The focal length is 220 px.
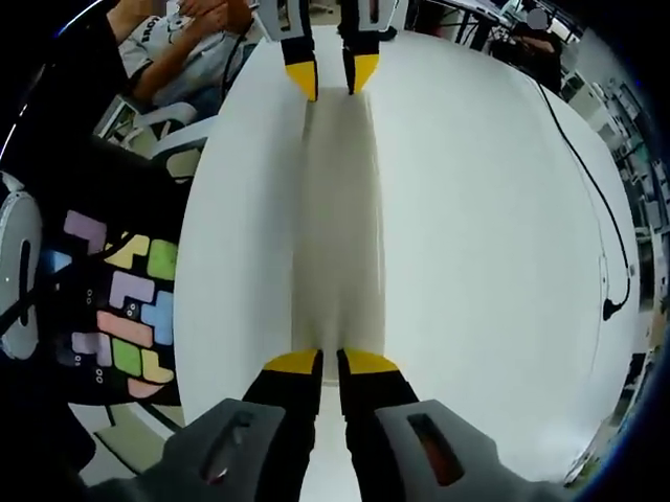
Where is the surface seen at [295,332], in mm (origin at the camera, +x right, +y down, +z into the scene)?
(-23, 52, 135)

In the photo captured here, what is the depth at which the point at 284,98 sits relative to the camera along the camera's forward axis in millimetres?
199

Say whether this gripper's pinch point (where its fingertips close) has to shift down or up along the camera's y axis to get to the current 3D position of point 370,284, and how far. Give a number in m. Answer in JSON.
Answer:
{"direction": "up", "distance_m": 0.033}

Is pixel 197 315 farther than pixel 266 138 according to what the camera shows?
No

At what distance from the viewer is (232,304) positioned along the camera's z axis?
0.156 m

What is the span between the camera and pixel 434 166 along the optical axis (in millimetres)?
174

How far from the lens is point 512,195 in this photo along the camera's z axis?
0.544 feet

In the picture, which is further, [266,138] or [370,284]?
[266,138]

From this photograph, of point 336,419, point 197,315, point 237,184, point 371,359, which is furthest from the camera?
point 237,184

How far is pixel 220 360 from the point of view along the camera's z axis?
0.482 ft

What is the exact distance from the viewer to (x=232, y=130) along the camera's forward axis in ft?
0.633

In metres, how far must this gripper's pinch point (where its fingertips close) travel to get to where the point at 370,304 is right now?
0.028

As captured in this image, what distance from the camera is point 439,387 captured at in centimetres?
13.6

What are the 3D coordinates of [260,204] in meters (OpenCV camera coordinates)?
(-0.059, -0.039, 0.172)

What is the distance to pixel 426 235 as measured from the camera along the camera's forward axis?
0.530ft

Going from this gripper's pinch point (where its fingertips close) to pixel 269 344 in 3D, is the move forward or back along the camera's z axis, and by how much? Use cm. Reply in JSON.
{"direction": "forward", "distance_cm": 2.2}

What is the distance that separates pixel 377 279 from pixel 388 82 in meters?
0.233

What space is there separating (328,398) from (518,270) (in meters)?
0.201

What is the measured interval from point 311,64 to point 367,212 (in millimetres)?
123

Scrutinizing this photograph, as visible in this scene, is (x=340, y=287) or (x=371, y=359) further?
(x=340, y=287)

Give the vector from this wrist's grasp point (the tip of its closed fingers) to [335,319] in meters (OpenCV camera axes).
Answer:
(-0.009, -0.012, 0.008)

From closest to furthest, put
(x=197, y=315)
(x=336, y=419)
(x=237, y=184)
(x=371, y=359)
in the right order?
(x=371, y=359) < (x=336, y=419) < (x=197, y=315) < (x=237, y=184)

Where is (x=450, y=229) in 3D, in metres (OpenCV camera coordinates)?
(0.097, -0.018, 0.162)

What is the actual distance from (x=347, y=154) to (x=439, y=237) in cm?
9.7

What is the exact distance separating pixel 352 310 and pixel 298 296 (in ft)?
0.118

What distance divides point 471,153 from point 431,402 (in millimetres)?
222

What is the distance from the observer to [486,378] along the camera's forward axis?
134mm
